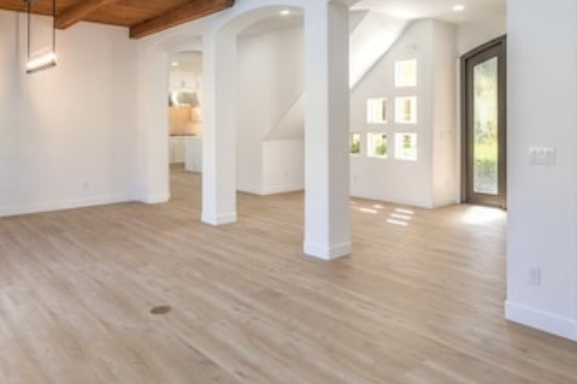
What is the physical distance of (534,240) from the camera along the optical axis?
3.25 meters

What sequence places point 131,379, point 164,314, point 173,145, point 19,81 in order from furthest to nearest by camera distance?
point 173,145 > point 19,81 > point 164,314 > point 131,379

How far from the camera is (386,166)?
8063mm

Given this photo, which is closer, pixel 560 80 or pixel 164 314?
pixel 560 80

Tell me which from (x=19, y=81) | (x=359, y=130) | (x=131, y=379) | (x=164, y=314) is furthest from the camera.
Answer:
(x=359, y=130)

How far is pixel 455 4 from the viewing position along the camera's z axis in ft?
19.9

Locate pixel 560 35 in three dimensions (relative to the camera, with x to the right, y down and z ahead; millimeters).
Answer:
(1857, -1067, 2895)

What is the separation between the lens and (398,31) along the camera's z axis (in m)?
7.39

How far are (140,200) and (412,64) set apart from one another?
17.6ft

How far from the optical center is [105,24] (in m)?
7.76

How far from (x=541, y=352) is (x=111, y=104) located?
7.40 metres

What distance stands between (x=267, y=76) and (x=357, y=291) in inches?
211

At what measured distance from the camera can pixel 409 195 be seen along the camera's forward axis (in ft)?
25.5

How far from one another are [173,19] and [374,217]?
13.9 feet

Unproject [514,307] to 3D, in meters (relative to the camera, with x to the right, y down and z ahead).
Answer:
(1.66, 0.82, 3.43)

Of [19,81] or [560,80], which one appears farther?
[19,81]

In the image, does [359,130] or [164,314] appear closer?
[164,314]

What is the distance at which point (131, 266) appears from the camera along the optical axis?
16.2ft

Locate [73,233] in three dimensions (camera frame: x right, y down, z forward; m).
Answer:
(-2.76, 0.48, 6.28)

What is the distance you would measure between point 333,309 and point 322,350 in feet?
2.10

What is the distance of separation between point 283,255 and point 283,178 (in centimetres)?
423

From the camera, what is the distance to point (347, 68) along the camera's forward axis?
483 centimetres

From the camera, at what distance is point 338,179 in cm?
492
